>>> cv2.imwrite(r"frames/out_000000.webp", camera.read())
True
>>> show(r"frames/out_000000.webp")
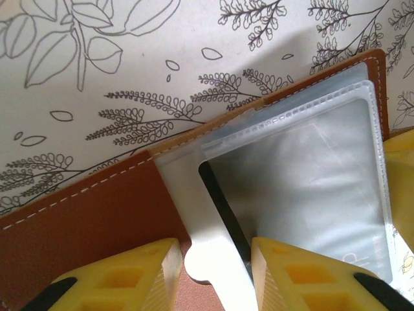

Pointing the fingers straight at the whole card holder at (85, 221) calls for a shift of 0.04 m to the left and 0.02 m up.
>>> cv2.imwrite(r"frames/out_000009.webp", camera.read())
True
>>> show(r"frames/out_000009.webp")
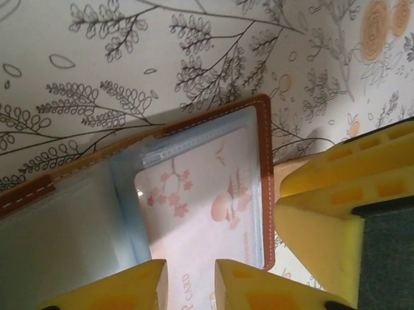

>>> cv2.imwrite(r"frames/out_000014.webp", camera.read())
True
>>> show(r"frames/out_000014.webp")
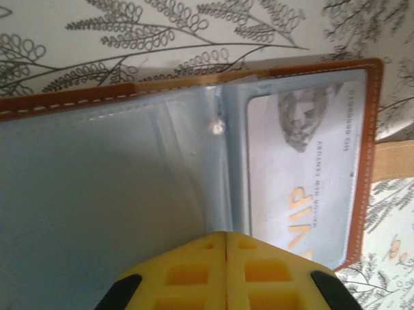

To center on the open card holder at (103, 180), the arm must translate left.
